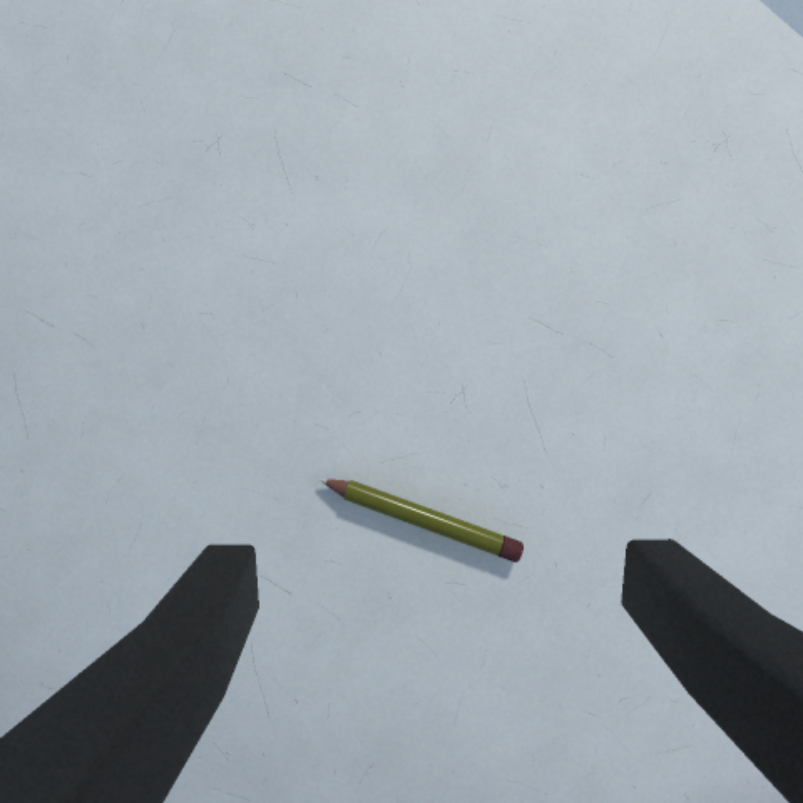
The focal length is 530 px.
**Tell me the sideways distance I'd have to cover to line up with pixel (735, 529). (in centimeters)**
Maybe 19.0 centimeters to the right.

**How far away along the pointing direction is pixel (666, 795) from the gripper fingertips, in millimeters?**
Approx. 148 millimeters.

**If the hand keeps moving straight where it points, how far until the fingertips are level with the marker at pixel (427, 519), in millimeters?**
About 188 millimeters.

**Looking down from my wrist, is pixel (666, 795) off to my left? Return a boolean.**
false

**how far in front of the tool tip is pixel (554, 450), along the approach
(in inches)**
Pixel (554, 450): 8.2 inches.

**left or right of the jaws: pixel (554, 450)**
Pretty sure it's right.

